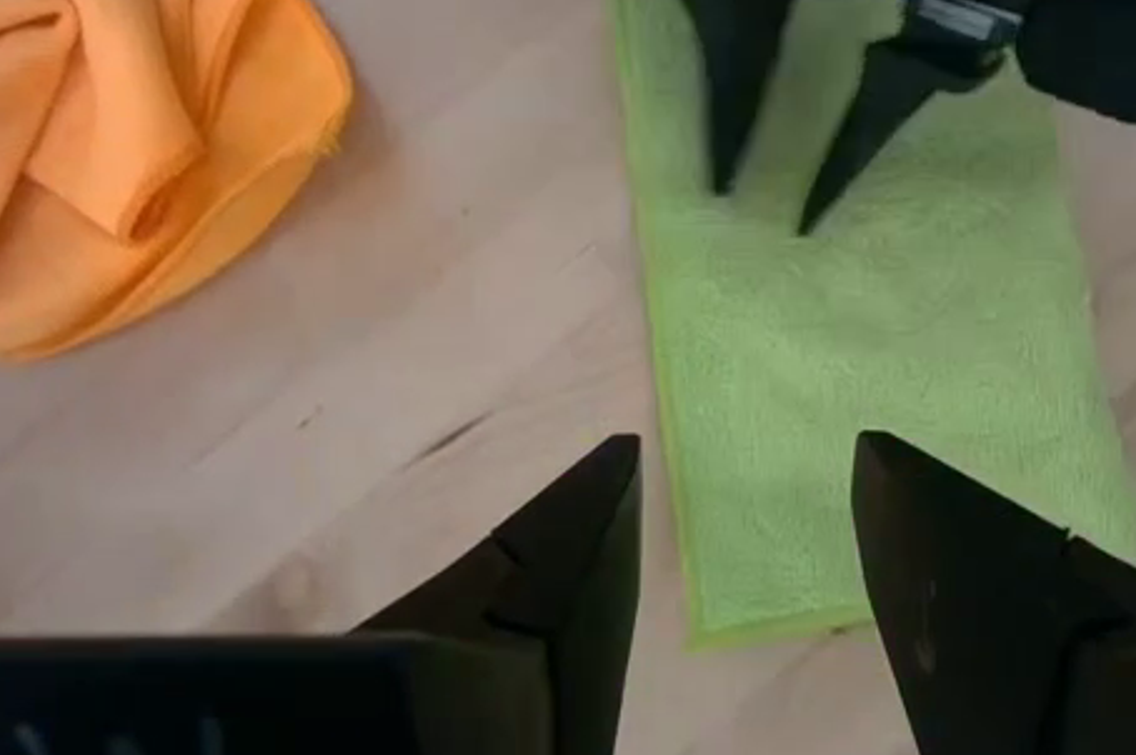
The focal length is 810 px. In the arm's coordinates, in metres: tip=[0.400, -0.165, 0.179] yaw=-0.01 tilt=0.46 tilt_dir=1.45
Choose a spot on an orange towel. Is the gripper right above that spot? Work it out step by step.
Orange towel: at (101, 103)
Where the gripper would land: (664, 446)
Gap right in the image ≈ -0.195 m
Gap up in the image ≈ 0.118 m
Image right, in the arm's axes = (cos(yaw), sin(yaw)) = (cos(-0.01), sin(-0.01)) = (1.000, -0.010)
Image up, in the arm's axes = (-sin(yaw), cos(yaw)) = (0.010, 1.000)
Move = gap right × image right + gap up × image up = -0.195 × (1.000, -0.010) + 0.118 × (0.010, 1.000) = (-0.194, 0.120) m
Target = tip + move = (0.400, -0.165) + (-0.194, 0.120) = (0.206, -0.045) m
Distance to move = √((-0.194)² + 0.120²) = 0.228 m
Lined up (within 0.02 m)? 0.228 ≥ 0.02, so no
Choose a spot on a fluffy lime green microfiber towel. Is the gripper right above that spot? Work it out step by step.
Fluffy lime green microfiber towel: at (897, 323)
Where the gripper would land: (664, 446)
Gap right in the image ≈ 0.084 m
Gap up in the image ≈ 0.044 m
Image right, in the arm's axes = (cos(yaw), sin(yaw)) = (cos(-0.01), sin(-0.01)) = (1.000, -0.010)
Image up, in the arm's axes = (-sin(yaw), cos(yaw)) = (0.010, 1.000)
Move = gap right × image right + gap up × image up = 0.084 × (1.000, -0.010) + 0.044 × (0.010, 1.000) = (0.084, 0.043) m
Target = tip + move = (0.400, -0.165) + (0.084, 0.043) = (0.484, -0.122) m
Distance to move = √(0.084² + 0.043²) = 0.094 m
Lined up (within 0.02 m)? 0.094 ≥ 0.02, so no
